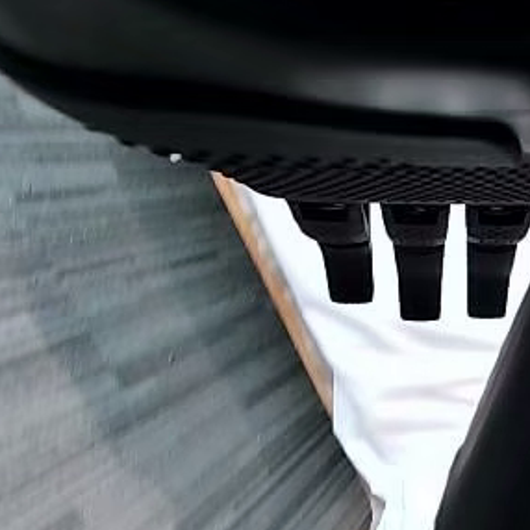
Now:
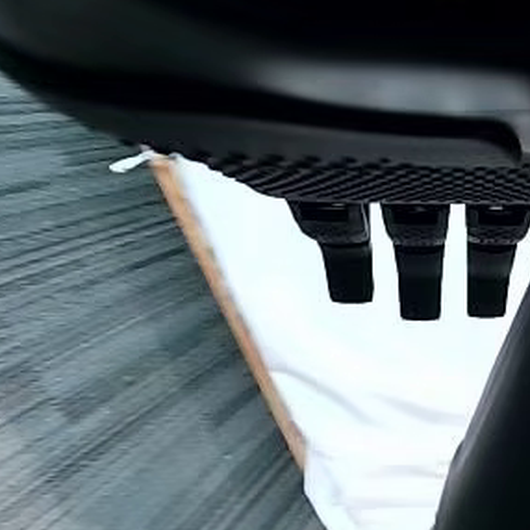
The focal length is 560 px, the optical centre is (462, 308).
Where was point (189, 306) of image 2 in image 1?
[223, 302]
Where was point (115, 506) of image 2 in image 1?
[162, 465]
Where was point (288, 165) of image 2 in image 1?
on the gripper
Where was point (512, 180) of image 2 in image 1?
on the gripper
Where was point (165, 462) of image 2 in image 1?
[204, 432]
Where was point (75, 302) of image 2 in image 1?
[126, 287]
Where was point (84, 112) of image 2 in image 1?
on the gripper
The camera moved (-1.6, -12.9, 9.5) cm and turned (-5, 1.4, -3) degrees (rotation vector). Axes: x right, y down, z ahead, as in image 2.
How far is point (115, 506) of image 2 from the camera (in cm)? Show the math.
Same point in image 1: (162, 465)
Lens distortion: small
Corrected for the turn = (162, 465) rotated by (5, -1.4, 3) degrees = (144, 399)
Parallax in y = 399 - 506 = -107 px
Pixels from centre = 399 - 308 = 91 px
Depth = (focal length · move down - pixels from centre · move ahead) / parallax = (560 · (-12.9) - 91 · 9.5) / (-107) = (-7224 - 864.5) / (-107) = -8088.5 / (-107) = 75.6 cm
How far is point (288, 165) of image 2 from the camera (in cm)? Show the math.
Same point in image 1: it moves with the camera, so can't triangulate
Depth ≈ 7.5 cm
